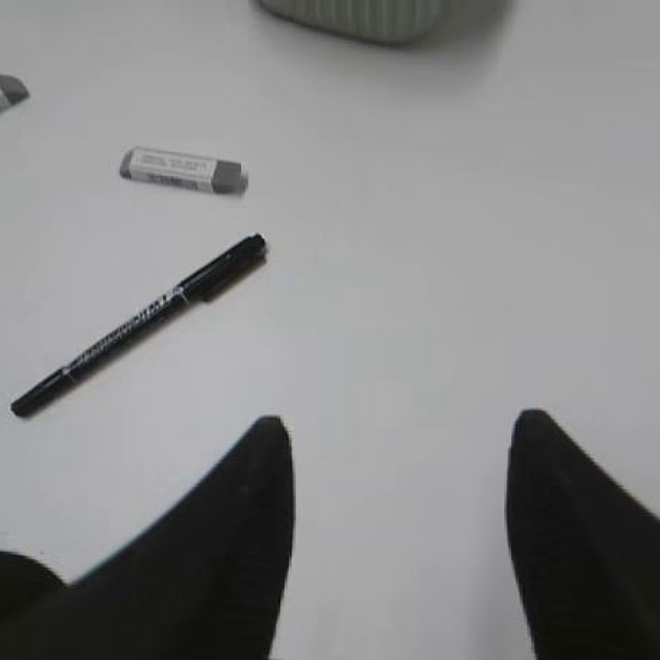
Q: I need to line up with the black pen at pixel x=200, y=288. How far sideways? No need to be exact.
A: About 4 inches to the left.
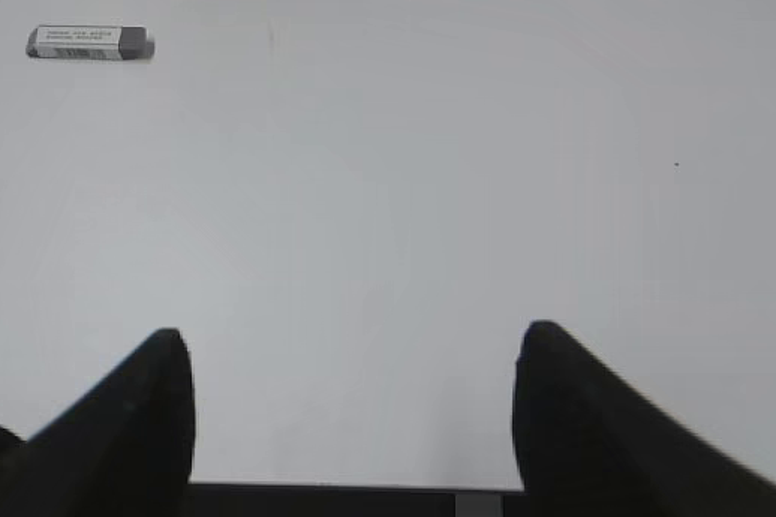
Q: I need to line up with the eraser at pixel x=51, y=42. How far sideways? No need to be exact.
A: About 6 inches to the left.
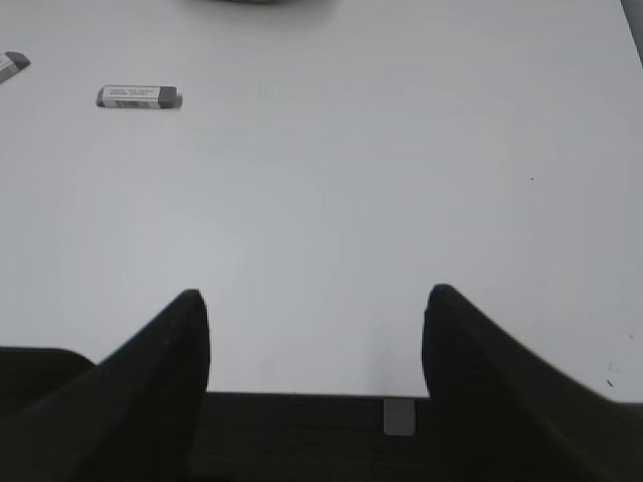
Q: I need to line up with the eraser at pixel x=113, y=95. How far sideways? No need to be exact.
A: About 6 inches to the left.
